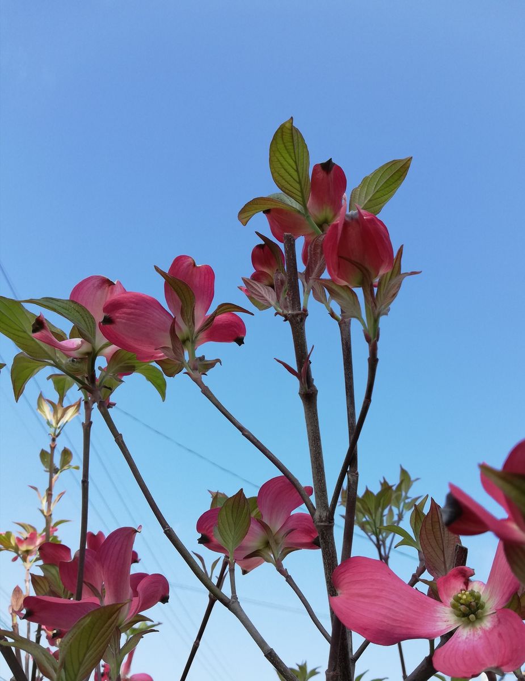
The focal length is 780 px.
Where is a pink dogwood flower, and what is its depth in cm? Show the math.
Location: (157, 322)
Endpoints: (100, 327), (239, 309)
Apparent span = sqrt((239 - 100)^2 + (327 - 309)^2) = 140 px
Physical span: about 7.8 cm
Distance = focal length * physical span / apparent span = 780 * 7.8 / 140 = 43.5 cm
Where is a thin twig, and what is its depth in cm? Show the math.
Location: (351, 472)
Endpoints: (348, 319), (351, 679)
Apparent span = sqrt((351 - 348)^2 + (679 - 319)^2) = 360 px
Physical span: about 18.4 cm
Distance = focal length * physical span / apparent span = 780 * 18.4 / 360 = 39.9 cm
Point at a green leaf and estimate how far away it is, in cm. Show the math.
Location: (290, 163)
Endpoints: (283, 122), (303, 207)
Apparent span = sqrt((303 - 283)^2 + (207 - 122)^2) = 87 px
Physical span: about 4.8 cm
Distance = focal length * physical span / apparent span = 780 * 4.8 / 87 = 43.0 cm
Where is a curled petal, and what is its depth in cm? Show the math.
Location: (385, 605)
Endpoints: (332, 580), (449, 630)
Apparent span = sqrt((449 - 332)^2 + (630 - 580)^2) = 127 px
Physical span: about 5.2 cm
Distance = focal length * physical span / apparent span = 780 * 5.2 / 127 = 31.9 cm
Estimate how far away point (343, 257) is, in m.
0.359
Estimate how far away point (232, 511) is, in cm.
41.9
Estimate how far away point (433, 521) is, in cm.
37.1
